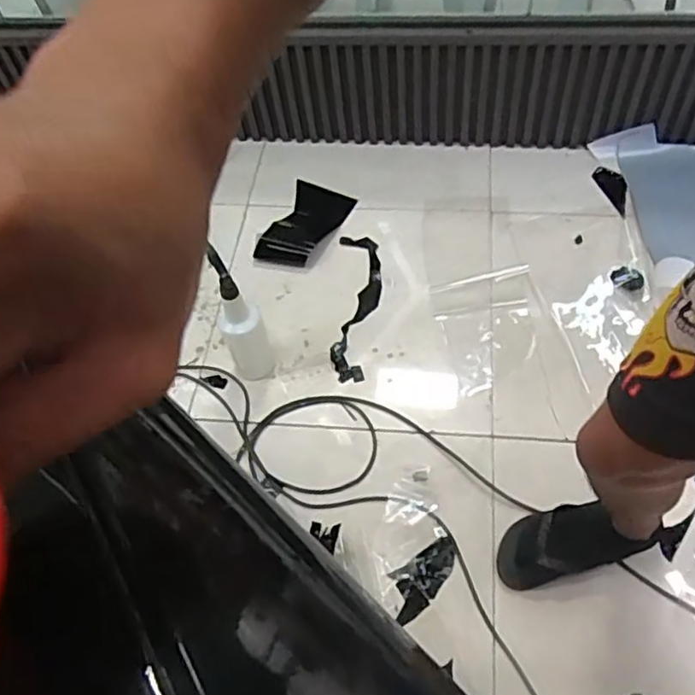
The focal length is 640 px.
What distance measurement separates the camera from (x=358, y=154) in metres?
1.70

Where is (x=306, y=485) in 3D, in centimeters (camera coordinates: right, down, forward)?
(-7.1, 25.6, 118.6)

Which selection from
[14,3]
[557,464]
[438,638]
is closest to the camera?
[438,638]

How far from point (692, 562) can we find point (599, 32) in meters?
1.11

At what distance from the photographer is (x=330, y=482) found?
1188 mm

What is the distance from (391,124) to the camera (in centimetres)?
166.6

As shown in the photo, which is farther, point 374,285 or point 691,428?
point 374,285

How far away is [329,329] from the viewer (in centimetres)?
140.0

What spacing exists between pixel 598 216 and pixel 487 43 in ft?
1.53

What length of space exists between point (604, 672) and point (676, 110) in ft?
4.12

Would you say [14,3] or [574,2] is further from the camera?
[14,3]

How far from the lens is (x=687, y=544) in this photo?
1038mm

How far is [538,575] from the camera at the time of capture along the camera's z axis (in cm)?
103.3

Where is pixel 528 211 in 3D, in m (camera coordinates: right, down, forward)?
(0.436, -0.323, 1.527)

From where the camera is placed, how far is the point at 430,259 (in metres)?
1.46

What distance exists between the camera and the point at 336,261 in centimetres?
150.5

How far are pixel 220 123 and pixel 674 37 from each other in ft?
5.01

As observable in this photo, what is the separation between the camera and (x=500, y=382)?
128.5cm

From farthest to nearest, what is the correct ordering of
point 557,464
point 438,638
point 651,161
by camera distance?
point 651,161 → point 557,464 → point 438,638

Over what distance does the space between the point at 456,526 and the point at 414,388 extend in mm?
300

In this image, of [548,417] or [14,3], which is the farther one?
[14,3]

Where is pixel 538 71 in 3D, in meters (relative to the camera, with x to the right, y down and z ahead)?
(0.440, -0.629, 1.467)
